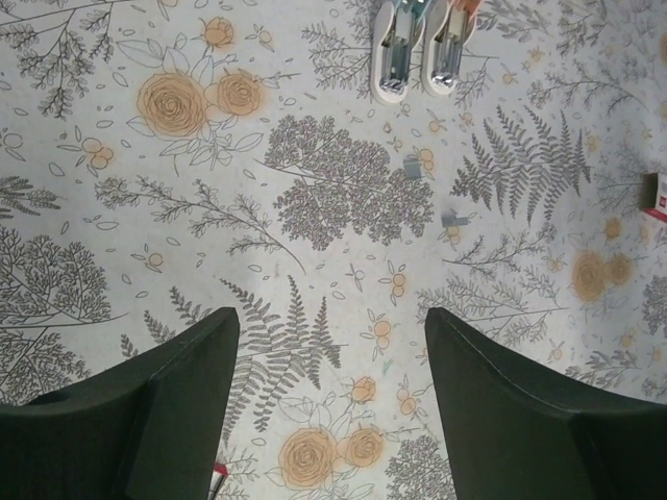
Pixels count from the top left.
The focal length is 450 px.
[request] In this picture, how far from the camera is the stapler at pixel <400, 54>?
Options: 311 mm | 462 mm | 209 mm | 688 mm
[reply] 311 mm
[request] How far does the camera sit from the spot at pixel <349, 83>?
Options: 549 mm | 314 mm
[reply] 314 mm
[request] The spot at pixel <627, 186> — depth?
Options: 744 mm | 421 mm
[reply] 421 mm
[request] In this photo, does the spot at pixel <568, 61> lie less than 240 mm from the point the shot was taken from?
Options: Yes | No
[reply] No
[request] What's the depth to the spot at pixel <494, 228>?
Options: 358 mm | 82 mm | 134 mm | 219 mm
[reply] 358 mm
